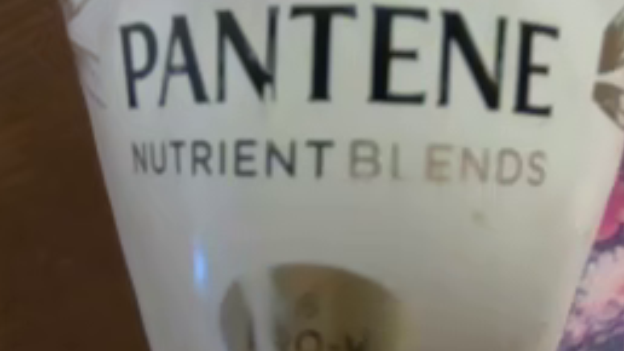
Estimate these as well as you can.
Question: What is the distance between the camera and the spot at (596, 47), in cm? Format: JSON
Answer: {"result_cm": 6.1}

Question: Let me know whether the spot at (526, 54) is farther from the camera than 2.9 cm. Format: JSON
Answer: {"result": true}

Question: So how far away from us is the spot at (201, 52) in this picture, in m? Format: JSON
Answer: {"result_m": 0.059}

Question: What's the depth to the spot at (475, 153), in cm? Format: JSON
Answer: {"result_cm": 5.7}

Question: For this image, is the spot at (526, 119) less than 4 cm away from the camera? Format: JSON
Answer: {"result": false}

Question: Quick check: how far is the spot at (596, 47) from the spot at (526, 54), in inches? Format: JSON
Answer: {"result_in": 0.3}

